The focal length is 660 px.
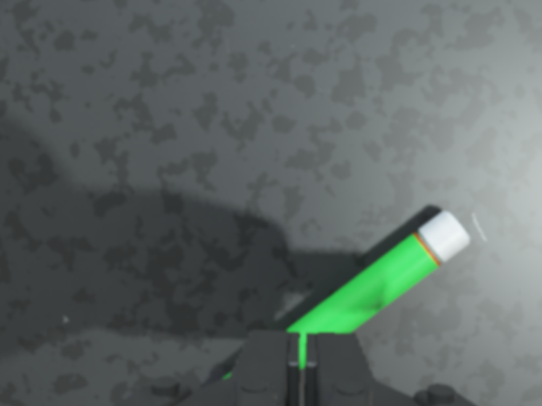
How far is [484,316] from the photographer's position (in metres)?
0.179

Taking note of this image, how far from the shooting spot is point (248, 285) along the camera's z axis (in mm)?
181

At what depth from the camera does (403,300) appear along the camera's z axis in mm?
179

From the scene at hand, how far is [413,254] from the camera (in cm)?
16.7

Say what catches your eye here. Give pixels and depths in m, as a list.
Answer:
- pen (385, 279): 0.168 m

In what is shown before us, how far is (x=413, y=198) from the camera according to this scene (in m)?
0.175

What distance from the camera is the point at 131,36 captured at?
17.2 centimetres

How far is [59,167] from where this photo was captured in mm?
179
